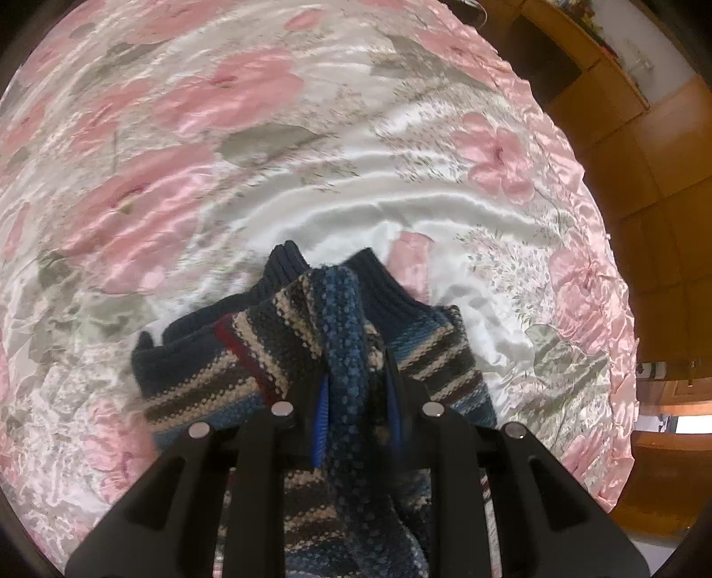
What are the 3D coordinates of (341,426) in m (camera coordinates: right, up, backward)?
(-0.006, -0.052, -0.097)

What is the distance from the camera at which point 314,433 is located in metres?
0.07

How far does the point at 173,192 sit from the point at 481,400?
36.8 centimetres

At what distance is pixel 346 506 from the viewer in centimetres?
9.3

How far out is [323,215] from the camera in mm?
246

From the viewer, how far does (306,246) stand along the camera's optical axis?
0.795ft

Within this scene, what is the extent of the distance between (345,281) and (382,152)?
20.6 cm

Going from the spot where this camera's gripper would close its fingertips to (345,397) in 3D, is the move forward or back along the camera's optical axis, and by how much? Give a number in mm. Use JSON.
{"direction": "back", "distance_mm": 30}

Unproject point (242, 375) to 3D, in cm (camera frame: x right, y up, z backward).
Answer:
(-6.4, -4.6, -13.9)

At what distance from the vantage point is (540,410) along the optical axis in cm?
24.5

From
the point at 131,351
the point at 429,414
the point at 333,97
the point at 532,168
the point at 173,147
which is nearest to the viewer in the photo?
the point at 429,414

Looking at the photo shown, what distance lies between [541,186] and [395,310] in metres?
0.30

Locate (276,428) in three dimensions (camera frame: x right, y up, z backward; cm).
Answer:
(-2.4, -4.0, -7.1)

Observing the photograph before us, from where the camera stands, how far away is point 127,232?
0.21 metres

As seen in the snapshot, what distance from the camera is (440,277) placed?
0.830ft

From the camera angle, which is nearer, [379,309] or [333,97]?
[379,309]

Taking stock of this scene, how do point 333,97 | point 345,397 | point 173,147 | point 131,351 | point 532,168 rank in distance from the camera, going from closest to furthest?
point 345,397, point 131,351, point 173,147, point 333,97, point 532,168

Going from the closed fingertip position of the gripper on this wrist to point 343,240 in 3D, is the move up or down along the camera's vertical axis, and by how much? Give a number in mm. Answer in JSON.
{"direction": "up", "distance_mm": 83}

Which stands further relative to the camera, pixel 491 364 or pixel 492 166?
pixel 492 166

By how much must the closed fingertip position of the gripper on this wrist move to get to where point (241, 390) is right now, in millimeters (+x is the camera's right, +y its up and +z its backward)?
(-65, -20, -8)

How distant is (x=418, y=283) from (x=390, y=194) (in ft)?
0.30

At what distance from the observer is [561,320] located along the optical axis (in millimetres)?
274

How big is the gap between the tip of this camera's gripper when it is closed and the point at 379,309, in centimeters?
10.8

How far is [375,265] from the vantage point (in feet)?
0.80

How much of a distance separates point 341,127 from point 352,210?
4.22 inches

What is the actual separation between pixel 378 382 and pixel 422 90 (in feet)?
1.26
